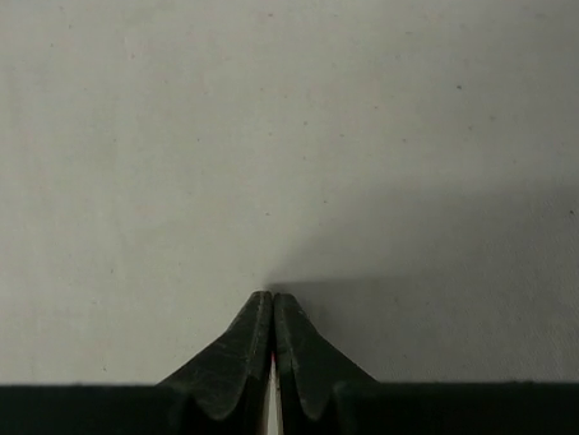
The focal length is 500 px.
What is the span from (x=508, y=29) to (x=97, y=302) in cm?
14.2

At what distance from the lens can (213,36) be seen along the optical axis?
12.8cm

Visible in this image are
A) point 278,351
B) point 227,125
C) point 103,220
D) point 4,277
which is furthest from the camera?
point 4,277

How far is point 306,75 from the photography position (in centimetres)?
12.3

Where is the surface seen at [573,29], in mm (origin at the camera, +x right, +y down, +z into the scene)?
(57, -38, 104)

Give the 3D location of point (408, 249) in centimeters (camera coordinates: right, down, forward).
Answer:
(3.0, 0.8, 12.7)

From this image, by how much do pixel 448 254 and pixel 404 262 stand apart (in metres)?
0.011

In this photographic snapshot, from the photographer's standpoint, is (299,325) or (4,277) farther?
(4,277)

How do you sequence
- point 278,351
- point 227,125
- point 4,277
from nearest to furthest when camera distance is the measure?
1. point 278,351
2. point 227,125
3. point 4,277

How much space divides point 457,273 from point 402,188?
25mm

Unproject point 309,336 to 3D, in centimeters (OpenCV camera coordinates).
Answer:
(0.4, 2.5, 10.5)

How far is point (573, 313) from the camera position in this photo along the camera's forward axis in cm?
11.9

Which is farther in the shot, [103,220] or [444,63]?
[103,220]

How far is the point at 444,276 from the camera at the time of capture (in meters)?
0.126

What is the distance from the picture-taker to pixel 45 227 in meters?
0.163

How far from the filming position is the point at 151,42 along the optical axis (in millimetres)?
134

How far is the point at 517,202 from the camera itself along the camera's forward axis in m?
0.116

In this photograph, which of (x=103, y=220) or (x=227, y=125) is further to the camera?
(x=103, y=220)

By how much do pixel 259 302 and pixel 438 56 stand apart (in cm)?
7.3

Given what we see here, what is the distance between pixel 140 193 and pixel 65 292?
0.167ft

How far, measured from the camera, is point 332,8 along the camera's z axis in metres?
0.117

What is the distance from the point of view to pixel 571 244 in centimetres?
11.5

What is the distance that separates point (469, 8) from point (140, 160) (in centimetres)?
9.3
